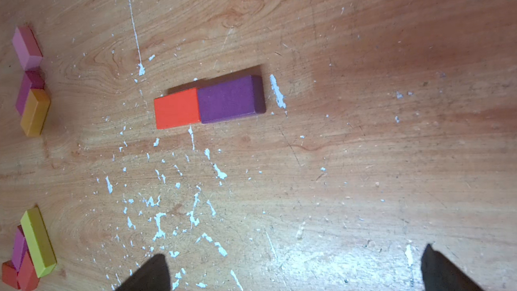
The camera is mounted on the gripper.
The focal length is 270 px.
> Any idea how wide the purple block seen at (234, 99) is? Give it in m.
0.029 metres.
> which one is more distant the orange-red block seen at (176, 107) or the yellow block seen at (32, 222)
The yellow block.
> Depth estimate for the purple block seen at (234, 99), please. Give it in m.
0.215 metres.
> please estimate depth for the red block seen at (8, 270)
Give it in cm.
43.0 centimetres.
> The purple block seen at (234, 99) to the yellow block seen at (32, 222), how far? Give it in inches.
16.3 inches.
